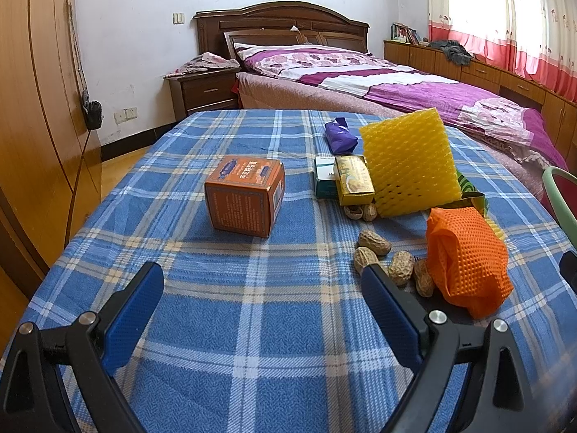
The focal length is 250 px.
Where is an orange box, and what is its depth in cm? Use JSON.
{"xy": [244, 191], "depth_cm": 17.1}
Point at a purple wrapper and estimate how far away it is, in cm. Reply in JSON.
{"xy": [340, 139], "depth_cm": 30.0}
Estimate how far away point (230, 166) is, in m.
0.19
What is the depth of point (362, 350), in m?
0.11
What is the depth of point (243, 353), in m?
0.12
